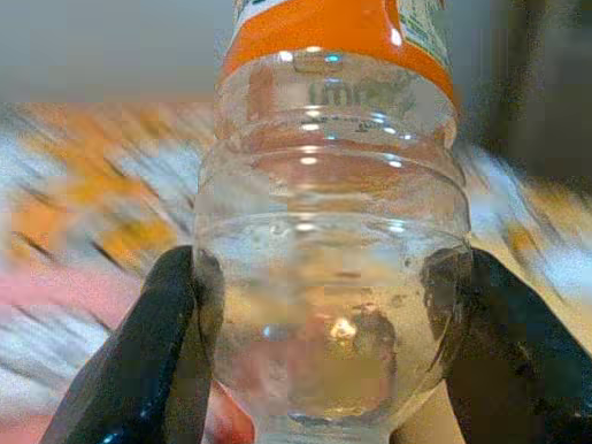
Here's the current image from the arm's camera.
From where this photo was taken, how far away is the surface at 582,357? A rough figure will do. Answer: 64 mm.
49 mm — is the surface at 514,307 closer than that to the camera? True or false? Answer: False.
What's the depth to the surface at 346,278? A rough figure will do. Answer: 78 mm.
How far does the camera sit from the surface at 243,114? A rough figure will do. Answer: 87 mm.
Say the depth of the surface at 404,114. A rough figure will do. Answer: 82 mm.
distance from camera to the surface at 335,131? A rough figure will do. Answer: 79 mm.
